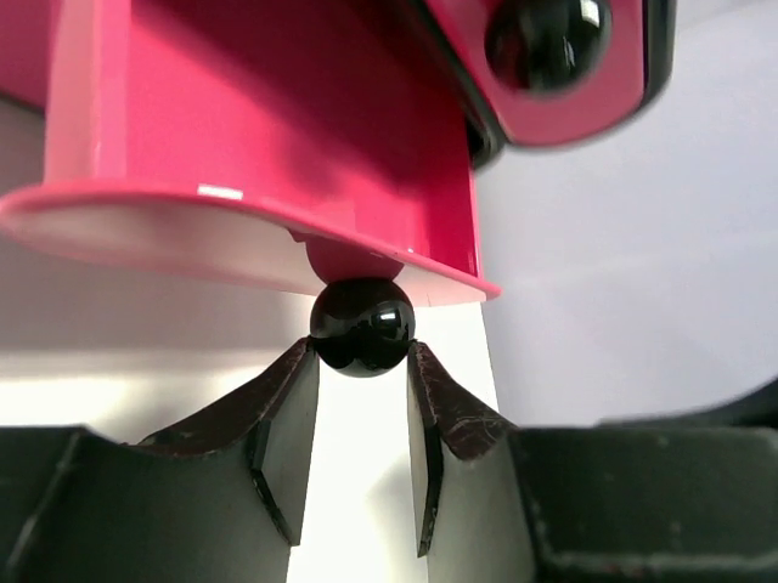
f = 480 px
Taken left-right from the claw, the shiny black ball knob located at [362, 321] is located 1mm right.
